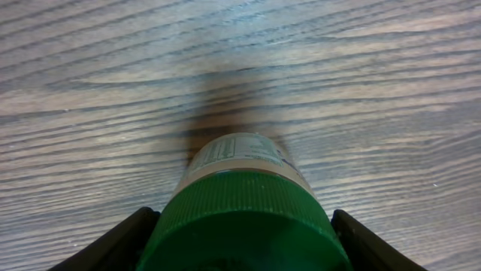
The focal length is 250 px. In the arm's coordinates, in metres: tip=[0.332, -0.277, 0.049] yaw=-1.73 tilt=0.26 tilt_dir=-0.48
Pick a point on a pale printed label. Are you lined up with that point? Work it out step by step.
Pale printed label: pixel (241, 150)
Where the gripper would land: (232, 172)
Gap right in the picture ≈ 0.002 m
Gap up in the picture ≈ 0.026 m
Picture right, in the arm's axes = (cos(yaw), sin(yaw)) = (cos(-1.73), sin(-1.73)) = (-0.159, -0.987)
Picture up, in the arm's axes = (-sin(yaw), cos(yaw)) = (0.987, -0.159)
Move = gap right × picture right + gap up × picture up = 0.002 × (-0.159, -0.987) + 0.026 × (0.987, -0.159) = (0.025, -0.006) m
New position = tip + move = (0.332, -0.277) + (0.025, -0.006) = (0.357, -0.283) m
Distance to move = √(0.025² + (-0.006)²) = 0.026 m
Lined up (within 0.02 m)? 0.026 ≥ 0.02, so no
